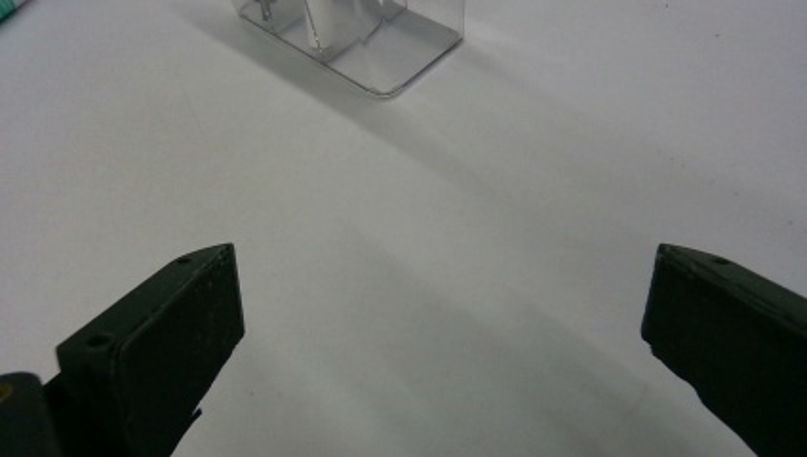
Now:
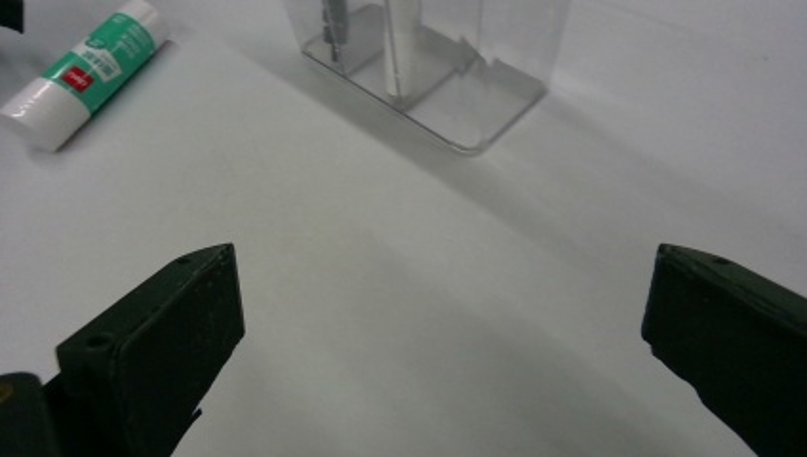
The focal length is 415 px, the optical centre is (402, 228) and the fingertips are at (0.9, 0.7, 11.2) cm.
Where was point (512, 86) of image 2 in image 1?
[428, 37]
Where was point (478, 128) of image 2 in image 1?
[394, 75]
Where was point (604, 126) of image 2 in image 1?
[511, 69]
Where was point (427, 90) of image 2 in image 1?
[349, 44]
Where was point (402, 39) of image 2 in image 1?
[320, 0]
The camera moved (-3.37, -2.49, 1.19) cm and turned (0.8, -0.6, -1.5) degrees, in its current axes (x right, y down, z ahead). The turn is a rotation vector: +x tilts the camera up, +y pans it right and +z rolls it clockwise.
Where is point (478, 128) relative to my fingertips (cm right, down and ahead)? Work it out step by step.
Same point in image 1: (394, 75)
Lens distortion: small
With the camera's turn undone = (394, 75) rotated by (-0.8, 0.6, 1.5) degrees = (402, 81)
Disparity in x = 402 − 478 = -76 px
Pixels from centre = 402 − 402 = 0 px
Depth = (focal length × move right − pixels from centre × move ahead) / disparity = (415 × (-3.37) − 0 × 1.19) / (-76) = (-1398.55 − 0) / (-76) = -1398.55 / (-76) = 18.4 cm
Right of the camera = (x − centre x) × depth / focal length = (478 − 402) × 18.4 / 415 = 3.4 cm
Down from the camera = (y − centre y) × depth / focal length = (128 − 228) × 18.4 / 415 = -4.4 cm
From the fingertips = (right, down, depth) − fingertips = (3.4, -4.4, 18.4) − (0.9, 0.7, 11.2) = (2.5, -5.1, 7.2) cm
Between the fingers? no
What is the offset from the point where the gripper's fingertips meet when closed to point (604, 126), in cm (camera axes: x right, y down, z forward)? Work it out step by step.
Same point in image 1: (511, 69)
Lens distortion: small
With the camera's turn undone = (511, 69) rotated by (-0.8, 0.6, 1.5) degrees = (519, 78)
Disparity in x = 519 − 604 = -85 px
Pixels from centre = 519 − 402 = 117 px
Depth = (focal length × move right − pixels from centre × move ahead) / disparity = (415 × (-3.37) − 117 × 1.19) / (-85) = (-1398.55 − 139.23) / (-85) = -1537.78 / (-85) = 18.1 cm
Right of the camera = (x − centre x) × depth / focal length = (604 − 402) × 18.1 / 415 = 8.8 cm
Down from the camera = (y − centre y) × depth / focal length = (126 − 228) × 18.1 / 415 = -4.4 cm
From the fingertips = (right, down, depth) − fingertips = (8.8, -4.4, 18.1) − (0.9, 0.7, 11.2) = (7.9, -5.1, 6.9) cm
Between the fingers? no
